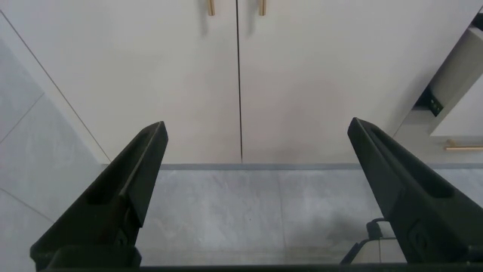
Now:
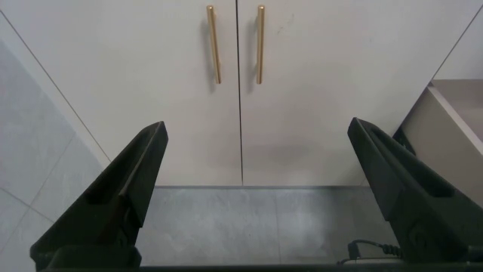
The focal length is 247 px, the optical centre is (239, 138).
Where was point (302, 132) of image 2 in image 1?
[311, 91]
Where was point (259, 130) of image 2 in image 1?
[261, 88]
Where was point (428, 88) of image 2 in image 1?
[465, 30]
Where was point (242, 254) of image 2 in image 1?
[242, 240]
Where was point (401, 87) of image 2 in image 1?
[433, 26]
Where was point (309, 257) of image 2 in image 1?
[318, 243]
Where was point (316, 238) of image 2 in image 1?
[326, 222]
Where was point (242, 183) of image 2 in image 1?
[241, 161]
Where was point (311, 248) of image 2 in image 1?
[320, 234]
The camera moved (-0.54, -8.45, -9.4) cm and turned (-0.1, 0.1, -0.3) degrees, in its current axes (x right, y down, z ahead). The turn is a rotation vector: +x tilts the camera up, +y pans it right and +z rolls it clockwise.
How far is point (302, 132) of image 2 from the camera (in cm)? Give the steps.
In image 1: (311, 91)
Lens distortion: small
Corrected for the turn = (311, 91) rotated by (0.1, -0.1, 0.3) degrees = (311, 91)
Parallax in y = 91 - 132 = -41 px
Pixels from centre = 91 - 138 = -47 px
Depth = (focal length * move down - pixels from centre * move ahead) / parallax = (247 * (-8.45) - (-47) * (-9.4)) / (-41) = (-2087.15 - 441.8) / (-41) = -2528.95 / (-41) = 61.7 cm
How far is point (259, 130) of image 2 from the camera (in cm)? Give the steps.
In image 1: (261, 88)
Lens distortion: small
Corrected for the turn = (261, 88) rotated by (0.1, -0.1, 0.3) degrees = (261, 88)
Parallax in y = 88 - 130 = -42 px
Pixels from centre = 88 - 138 = -50 px
Depth = (focal length * move down - pixels from centre * move ahead) / parallax = (247 * (-8.45) - (-50) * (-9.4)) / (-42) = (-2087.15 - 470) / (-42) = -2557.15 / (-42) = 60.9 cm
